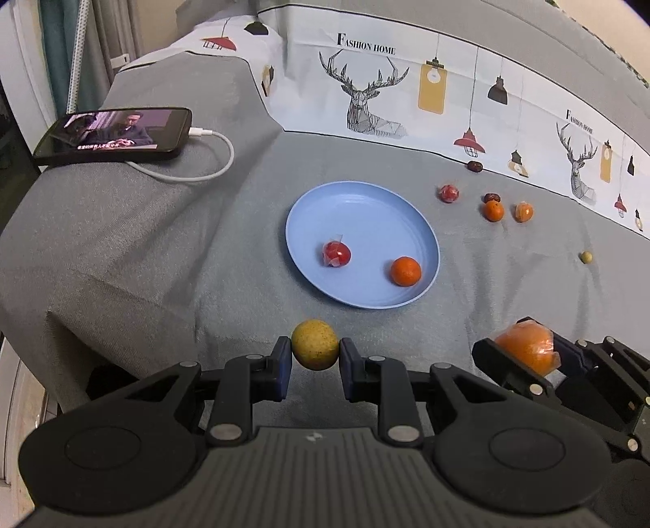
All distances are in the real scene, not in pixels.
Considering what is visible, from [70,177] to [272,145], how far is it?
1.126 ft

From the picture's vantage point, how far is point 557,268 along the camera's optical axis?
1.355 feet

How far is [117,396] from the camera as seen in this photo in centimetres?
6.6

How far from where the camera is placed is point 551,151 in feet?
1.804

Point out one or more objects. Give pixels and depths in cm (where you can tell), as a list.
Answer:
- blue plate [366,203]: 41.9 cm
- small orange [405,271]: 34.4 cm
- wrapped red fruit [336,254]: 34.5 cm
- yellow-green round fruit [315,343]: 13.7 cm
- phone [118,134]: 20.9 cm
- small yellow fruit [586,257]

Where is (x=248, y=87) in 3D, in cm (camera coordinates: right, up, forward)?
(-10.2, 27.3, 38.0)

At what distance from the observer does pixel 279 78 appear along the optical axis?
0.516 m

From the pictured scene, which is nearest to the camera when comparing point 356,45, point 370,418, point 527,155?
point 370,418

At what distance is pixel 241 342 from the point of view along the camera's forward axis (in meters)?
0.287

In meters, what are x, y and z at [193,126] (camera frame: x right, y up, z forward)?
(-0.126, 0.148, 0.266)

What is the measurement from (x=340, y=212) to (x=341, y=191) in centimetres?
3.4

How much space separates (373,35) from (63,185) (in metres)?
0.610

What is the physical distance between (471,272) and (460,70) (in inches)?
18.43

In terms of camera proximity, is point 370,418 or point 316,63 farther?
point 316,63

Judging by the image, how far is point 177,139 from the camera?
0.742ft

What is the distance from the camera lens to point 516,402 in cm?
6.3

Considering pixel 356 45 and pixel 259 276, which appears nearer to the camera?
pixel 259 276

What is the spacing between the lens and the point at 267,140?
0.448 m
